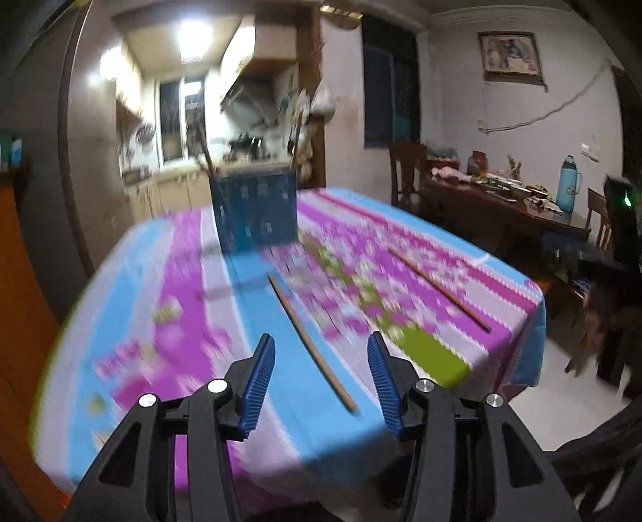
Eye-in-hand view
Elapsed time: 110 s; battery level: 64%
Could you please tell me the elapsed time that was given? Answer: 110 s
depth from camera for the striped floral tablecloth at pixel (193, 281)
No need to be exact. Answer: 0.4 metres.
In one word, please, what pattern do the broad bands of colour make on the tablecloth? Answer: Stripes
i need the depth for the blue utensil holder at pixel (255, 211)
No need to be exact. Answer: 0.4 metres.
Relative to the point at (163, 344), how far back does the point at (496, 170) sit? No need to be exact. Answer: 1.4 metres.
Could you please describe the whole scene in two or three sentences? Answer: A table with a colourful cloth stands in a home, with a blue holder and two loose sticks on it and black gripper jaws with blue pads in front. Behind it are a kitchen area on the left and a dark wooden table with chairs on the right, below a framed picture on a white wall.
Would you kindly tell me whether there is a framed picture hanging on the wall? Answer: Yes, there is.
